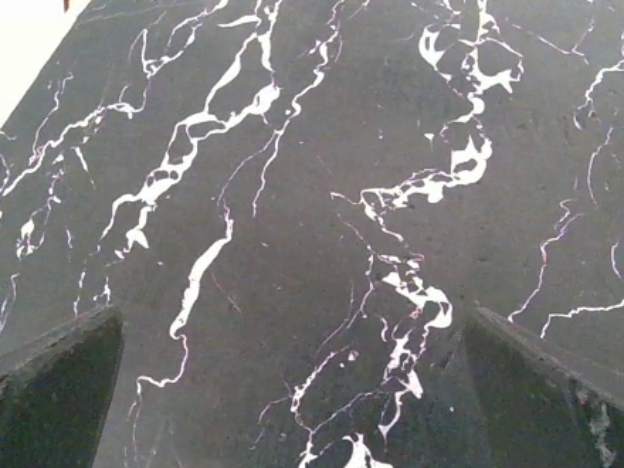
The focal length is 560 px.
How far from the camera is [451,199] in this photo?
0.790ft

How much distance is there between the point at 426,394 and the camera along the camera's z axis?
7.86 inches

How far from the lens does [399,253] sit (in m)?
0.23

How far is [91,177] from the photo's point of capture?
27.3 centimetres

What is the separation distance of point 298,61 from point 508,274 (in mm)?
156

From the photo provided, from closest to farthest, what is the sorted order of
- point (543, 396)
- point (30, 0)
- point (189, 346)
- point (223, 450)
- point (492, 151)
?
point (543, 396) < point (223, 450) < point (189, 346) < point (492, 151) < point (30, 0)

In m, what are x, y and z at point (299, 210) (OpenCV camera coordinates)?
(-0.005, -0.010, 0.247)

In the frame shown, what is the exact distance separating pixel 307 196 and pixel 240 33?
121mm

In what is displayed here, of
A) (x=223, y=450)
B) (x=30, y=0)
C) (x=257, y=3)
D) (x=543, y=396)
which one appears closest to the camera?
(x=543, y=396)

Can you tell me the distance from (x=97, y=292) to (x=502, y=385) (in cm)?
17.9

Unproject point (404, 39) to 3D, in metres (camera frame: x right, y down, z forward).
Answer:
(0.048, -0.102, 0.295)

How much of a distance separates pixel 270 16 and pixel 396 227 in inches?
6.18

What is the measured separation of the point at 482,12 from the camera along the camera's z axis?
29.7cm

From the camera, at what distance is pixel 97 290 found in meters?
0.24

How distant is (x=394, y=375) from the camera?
0.671ft

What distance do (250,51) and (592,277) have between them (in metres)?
0.20

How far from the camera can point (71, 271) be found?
246mm

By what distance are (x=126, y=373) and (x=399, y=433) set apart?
10.8 centimetres

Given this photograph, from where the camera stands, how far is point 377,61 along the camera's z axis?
28.8 cm

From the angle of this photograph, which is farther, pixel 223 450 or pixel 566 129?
pixel 566 129

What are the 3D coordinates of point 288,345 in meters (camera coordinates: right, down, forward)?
(-0.009, 0.043, 0.216)

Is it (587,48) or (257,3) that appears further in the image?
(257,3)
